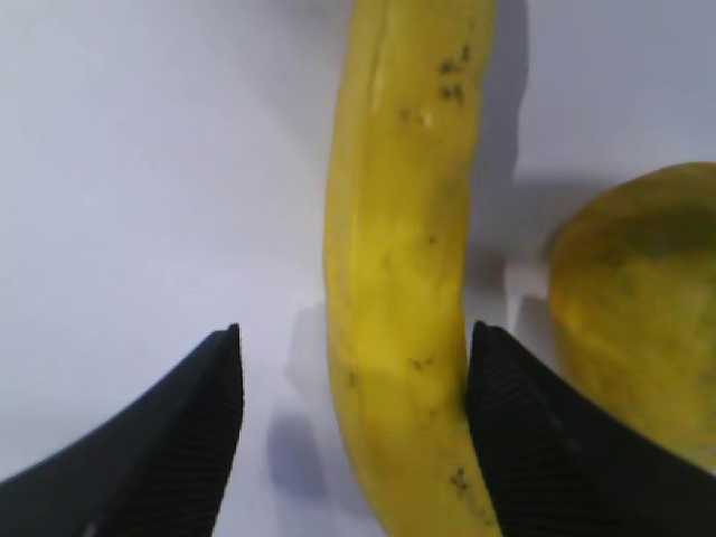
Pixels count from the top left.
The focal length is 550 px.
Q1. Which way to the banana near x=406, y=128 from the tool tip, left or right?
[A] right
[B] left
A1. A

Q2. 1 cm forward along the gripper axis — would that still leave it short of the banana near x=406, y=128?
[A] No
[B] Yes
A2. B

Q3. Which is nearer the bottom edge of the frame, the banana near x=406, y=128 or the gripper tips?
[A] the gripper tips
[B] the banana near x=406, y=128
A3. A

